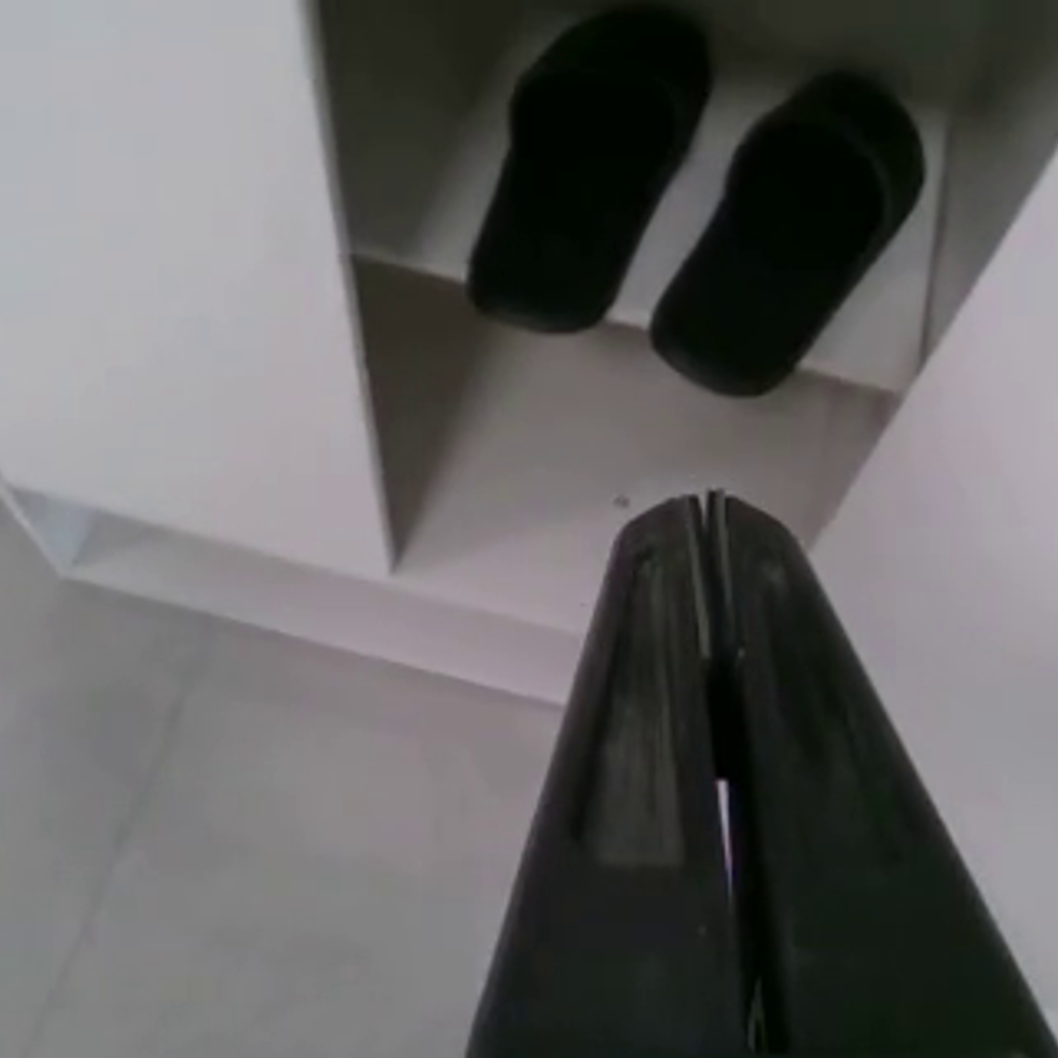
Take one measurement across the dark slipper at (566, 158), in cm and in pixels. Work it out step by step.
Actual size ≈ 9.0 cm
Opposite edges: (511, 137), (659, 194)
Apparent size = sqrt((659 - 511)^2 + (194 - 137)^2) = 159 px
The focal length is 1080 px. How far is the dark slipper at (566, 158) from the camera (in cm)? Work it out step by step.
Distance = focal length * actual size / apparent size = 1080 * 9.0 / 159 = 61.1 cm
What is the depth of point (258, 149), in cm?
45.6
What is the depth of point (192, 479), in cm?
71.9
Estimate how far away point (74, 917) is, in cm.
82.5
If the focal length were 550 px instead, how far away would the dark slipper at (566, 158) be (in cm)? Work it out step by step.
Distance = focal length * actual size / apparent size = 550 * 9.0 / 159 = 31.1 cm
